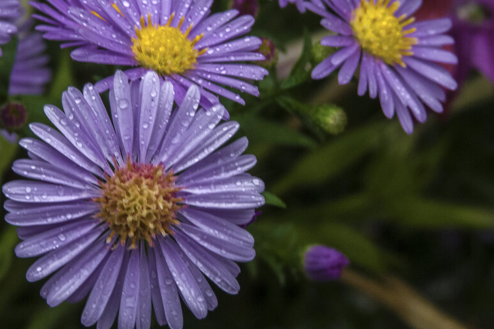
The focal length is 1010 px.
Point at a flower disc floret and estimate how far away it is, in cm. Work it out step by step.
Location: (138, 203)
Opposite edges: (109, 242), (161, 164)
Apparent size = √((161 - 109)² + (242 - 164)²) = 94 px
True size ≈ 1.2 cm
Distance from the camera = focal length · true size / apparent size = 1010 · 1.2 / 94 = 12.9 cm
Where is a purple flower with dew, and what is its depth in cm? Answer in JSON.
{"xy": [133, 204], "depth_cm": 13.0}
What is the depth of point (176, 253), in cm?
13.1
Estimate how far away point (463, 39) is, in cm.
18.5
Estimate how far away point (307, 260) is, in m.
0.147
